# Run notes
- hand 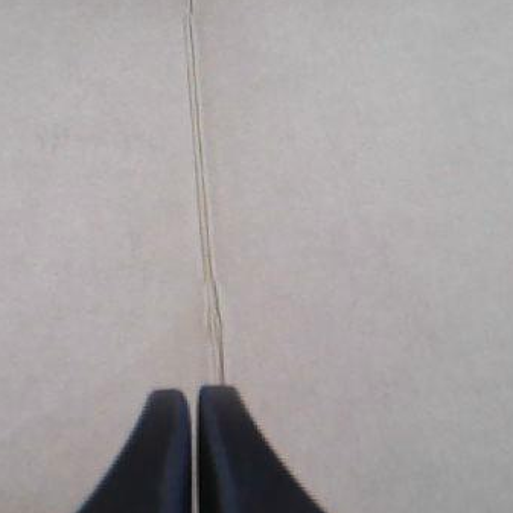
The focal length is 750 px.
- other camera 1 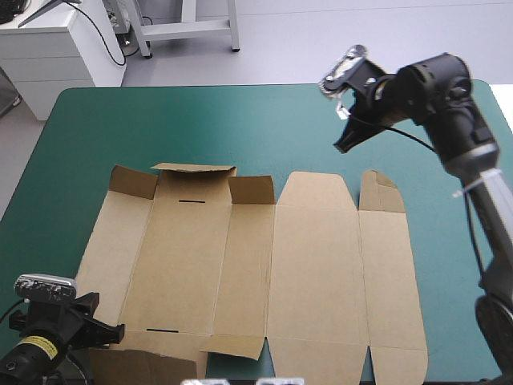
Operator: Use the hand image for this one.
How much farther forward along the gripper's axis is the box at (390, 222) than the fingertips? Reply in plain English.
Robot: 13.5 cm along the approach axis.
